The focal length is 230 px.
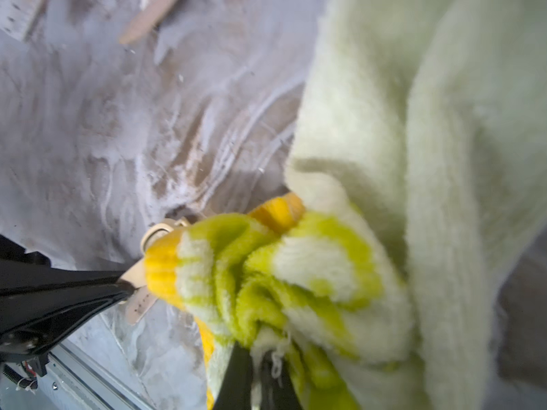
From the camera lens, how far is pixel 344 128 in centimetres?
7.3

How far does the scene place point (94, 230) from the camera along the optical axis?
6.99 inches

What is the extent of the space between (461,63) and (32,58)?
0.911ft

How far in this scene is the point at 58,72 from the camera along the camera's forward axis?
159 millimetres

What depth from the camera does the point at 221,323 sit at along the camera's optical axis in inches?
3.00

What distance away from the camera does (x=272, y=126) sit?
0.320 feet

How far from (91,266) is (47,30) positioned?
0.174 m

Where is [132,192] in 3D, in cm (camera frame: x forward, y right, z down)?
(14.6, -9.5, -0.8)

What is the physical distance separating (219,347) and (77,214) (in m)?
0.186

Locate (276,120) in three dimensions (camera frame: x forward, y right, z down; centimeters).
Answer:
(9.6, 0.1, -3.3)

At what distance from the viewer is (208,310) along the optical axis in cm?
7.5

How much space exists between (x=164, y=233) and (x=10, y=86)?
0.227 m

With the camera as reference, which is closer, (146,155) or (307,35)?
(307,35)

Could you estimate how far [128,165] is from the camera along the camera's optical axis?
14.3 cm

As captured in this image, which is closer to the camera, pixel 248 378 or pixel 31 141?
pixel 248 378

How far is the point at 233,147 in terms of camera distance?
0.108 meters

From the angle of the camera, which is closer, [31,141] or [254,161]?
[254,161]

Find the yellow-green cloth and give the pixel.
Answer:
[323, 269]
